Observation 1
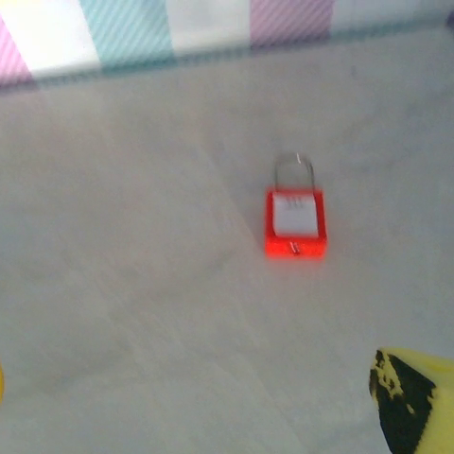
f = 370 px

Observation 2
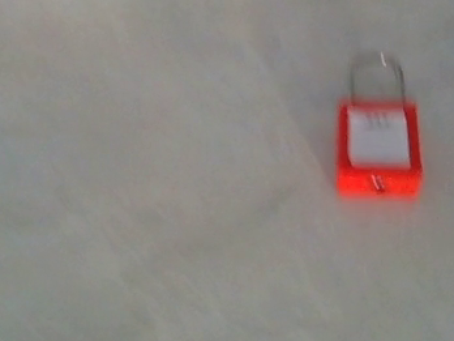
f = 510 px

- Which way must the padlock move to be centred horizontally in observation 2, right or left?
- Left
